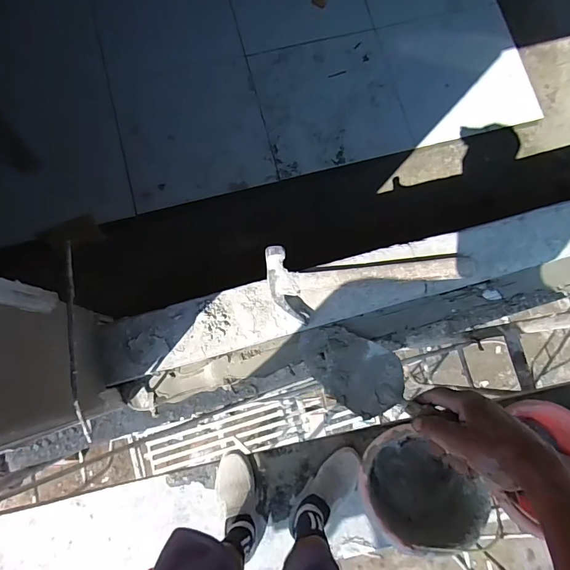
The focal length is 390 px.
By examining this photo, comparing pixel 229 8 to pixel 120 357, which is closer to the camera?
pixel 120 357

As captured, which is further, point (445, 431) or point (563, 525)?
point (445, 431)

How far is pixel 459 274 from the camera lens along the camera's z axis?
504 mm

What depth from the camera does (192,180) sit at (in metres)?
1.351

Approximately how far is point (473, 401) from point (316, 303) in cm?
21.1

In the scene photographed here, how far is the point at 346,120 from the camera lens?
1383mm

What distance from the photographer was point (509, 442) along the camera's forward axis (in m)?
0.388

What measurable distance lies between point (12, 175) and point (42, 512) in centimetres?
103.1

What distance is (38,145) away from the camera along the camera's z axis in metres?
1.281

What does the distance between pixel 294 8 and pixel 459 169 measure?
33.70 inches

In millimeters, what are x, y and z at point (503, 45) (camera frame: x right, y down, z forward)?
(804, -881, 1443)

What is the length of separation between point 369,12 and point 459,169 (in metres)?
0.690

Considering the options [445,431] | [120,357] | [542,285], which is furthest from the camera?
[542,285]

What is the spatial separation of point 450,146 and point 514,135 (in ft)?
0.782

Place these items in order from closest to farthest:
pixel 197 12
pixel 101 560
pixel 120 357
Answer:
pixel 120 357 < pixel 101 560 < pixel 197 12

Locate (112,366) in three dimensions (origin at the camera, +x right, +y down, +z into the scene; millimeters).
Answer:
(-211, 100, 478)

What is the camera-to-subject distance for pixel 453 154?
142.3 cm

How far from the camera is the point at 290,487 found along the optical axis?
1085 mm

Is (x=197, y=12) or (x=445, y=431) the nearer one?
(x=445, y=431)

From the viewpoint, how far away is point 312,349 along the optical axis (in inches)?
21.53

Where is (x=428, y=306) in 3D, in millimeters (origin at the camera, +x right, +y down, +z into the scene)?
(209, 31, 570)

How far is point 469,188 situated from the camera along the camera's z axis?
146.2 cm

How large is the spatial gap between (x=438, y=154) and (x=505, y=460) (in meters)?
1.284
